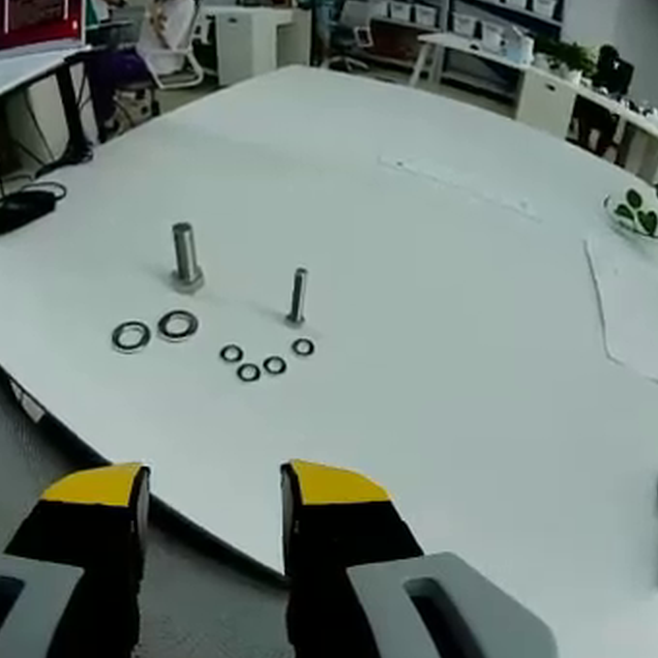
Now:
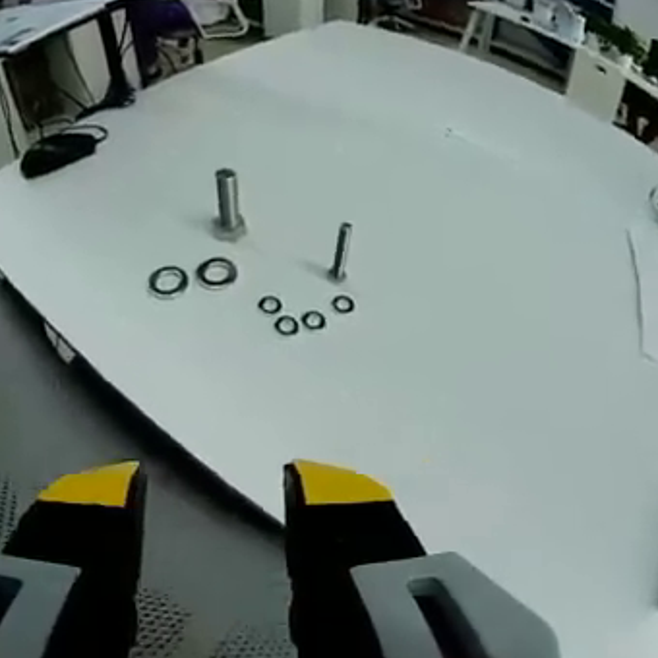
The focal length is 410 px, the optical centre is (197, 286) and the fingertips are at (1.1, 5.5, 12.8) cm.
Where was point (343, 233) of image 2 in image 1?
[299, 278]
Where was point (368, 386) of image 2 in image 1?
[333, 423]
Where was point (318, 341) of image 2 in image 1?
[280, 385]
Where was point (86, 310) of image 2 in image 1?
[51, 368]
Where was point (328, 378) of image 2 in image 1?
[292, 419]
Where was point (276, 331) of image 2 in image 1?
[238, 379]
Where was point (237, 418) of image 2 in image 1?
[205, 466]
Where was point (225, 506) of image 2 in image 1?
[205, 552]
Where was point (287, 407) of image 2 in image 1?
[254, 451]
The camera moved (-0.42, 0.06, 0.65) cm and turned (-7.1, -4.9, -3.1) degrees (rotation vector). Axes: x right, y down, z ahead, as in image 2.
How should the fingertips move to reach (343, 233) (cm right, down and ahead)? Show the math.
Match in image 1: (299, 278)
Lens distortion: small
Without the rotation = (299, 278) rotated by (7.1, 4.9, 3.1) degrees = (340, 233)
Disparity in x = 340 − 343 = -3 px, too small to triangulate
Estimated depth ≈ 30.9 cm
Right of the camera ≈ 11.6 cm
Down from the camera ≈ -4.3 cm
From the fingertips = (right, down, depth) − fingertips = (11.6, -4.3, 30.9) − (1.1, 5.5, 12.8) = (10.5, -9.8, 18.1) cm
If I closed now, would that point be between the fingertips? no
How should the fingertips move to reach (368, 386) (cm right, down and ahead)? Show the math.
Match in image 1: (333, 423)
Lens distortion: too large to triangulate
Estimated depth ≈ 27.6 cm
Right of the camera ≈ 12.5 cm
Down from the camera ≈ 7.3 cm
From the fingertips = (right, down, depth) − fingertips = (12.5, 7.3, 27.6) − (1.1, 5.5, 12.8) = (11.4, 1.8, 14.8) cm
If I closed now, would that point be between the fingertips? no
